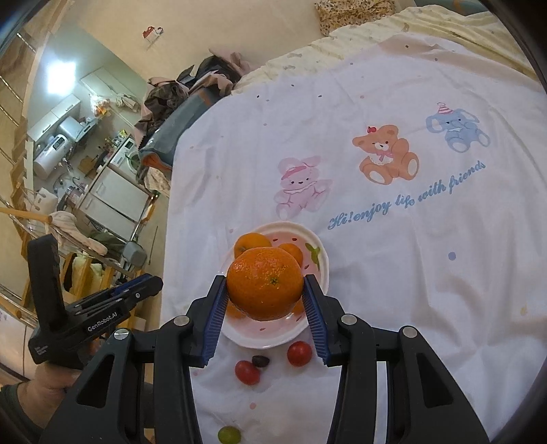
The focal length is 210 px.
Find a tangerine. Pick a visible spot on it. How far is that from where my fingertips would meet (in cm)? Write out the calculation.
Where the fingertips would meet: at (266, 285), depth: about 12.9 cm
Tangerine: at (265, 281), depth: about 10.4 cm
Ahead = object depth - fingertip depth = 10.4 - 12.9 = -2.5 cm
Right of the fingertips: about -0.1 cm
Down from the fingertips: about -0.9 cm
Total distance = sqrt(ahead^2 + right^2 + down^2) = sqrt((-2.5)^2 + (-0.1)^2 + (-0.9)^2) = 2.7 cm
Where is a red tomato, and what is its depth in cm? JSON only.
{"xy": [299, 353], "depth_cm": 21.3}
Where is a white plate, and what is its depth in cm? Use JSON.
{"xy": [249, 333], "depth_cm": 27.4}
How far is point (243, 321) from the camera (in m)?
0.298
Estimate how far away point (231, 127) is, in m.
0.625
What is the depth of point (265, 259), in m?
0.114
